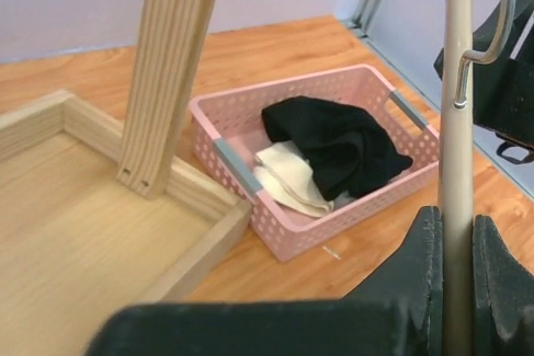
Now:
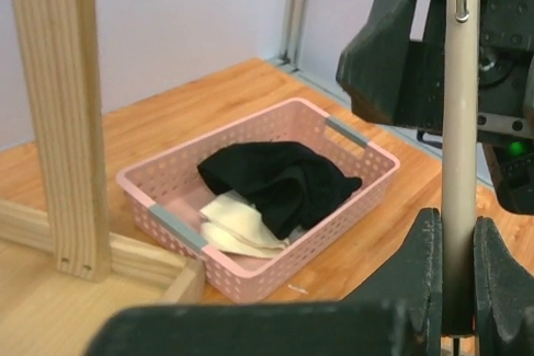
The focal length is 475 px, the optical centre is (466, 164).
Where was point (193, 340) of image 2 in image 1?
on the gripper
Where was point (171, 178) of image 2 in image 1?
[236, 115]
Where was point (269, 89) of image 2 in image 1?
[338, 49]
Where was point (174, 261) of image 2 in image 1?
[227, 198]
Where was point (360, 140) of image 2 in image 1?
[419, 120]
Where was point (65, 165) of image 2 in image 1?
[155, 82]
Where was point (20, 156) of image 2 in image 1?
[101, 60]
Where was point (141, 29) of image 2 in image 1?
out of view
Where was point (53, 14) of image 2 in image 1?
out of view
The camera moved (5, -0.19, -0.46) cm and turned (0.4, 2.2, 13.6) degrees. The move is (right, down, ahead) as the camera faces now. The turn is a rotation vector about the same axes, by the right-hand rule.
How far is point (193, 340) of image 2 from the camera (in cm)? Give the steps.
In image 1: it moves with the camera, so can't triangulate
Depth by eye ≈ 3.3 cm
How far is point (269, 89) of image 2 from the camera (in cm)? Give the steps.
In image 1: (338, 49)
Lens distortion: small
Without the rotation = (338, 49) rotated by (-0.4, -2.2, -13.6) degrees = (295, 87)
Parallax in x = 295 − 269 = 26 px
Pixels from centre = 295 − 466 = -171 px
Depth = (focal length × move right − pixels from centre × move ahead) / parallax = (475 × 5 − (-171) × (-0.46)) / 26 = (2375 − 78.66) / 26 = 2296.34 / 26 = 88.3 cm
